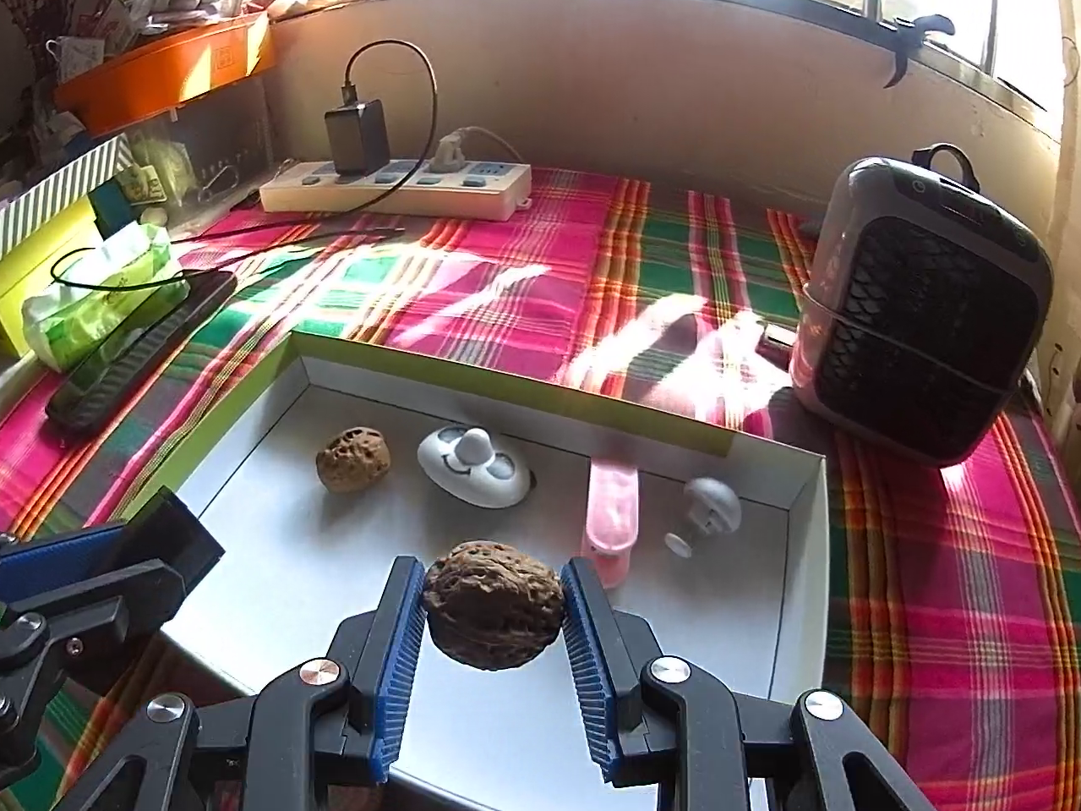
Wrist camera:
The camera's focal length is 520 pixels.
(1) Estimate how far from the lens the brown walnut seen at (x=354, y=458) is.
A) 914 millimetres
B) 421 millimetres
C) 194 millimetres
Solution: C
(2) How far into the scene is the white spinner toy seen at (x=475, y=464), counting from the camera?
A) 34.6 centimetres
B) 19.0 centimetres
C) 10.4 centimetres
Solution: B
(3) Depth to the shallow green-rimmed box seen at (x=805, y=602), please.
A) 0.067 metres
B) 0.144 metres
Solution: B
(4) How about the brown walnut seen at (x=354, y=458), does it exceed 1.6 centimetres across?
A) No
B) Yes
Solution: B
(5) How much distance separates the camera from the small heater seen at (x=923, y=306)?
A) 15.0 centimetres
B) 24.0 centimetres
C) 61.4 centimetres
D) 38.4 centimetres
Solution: A
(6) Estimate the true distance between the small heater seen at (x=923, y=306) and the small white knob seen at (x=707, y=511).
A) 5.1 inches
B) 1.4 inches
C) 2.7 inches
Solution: A
